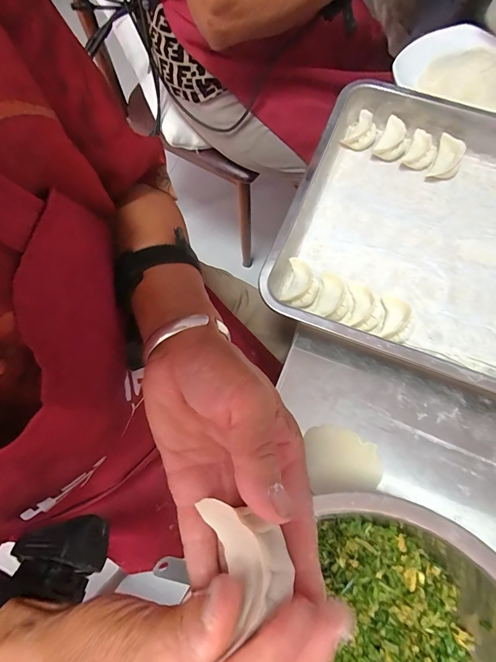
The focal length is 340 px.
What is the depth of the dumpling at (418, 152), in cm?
43.7
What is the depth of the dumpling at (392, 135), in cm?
44.2
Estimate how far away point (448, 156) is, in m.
0.42
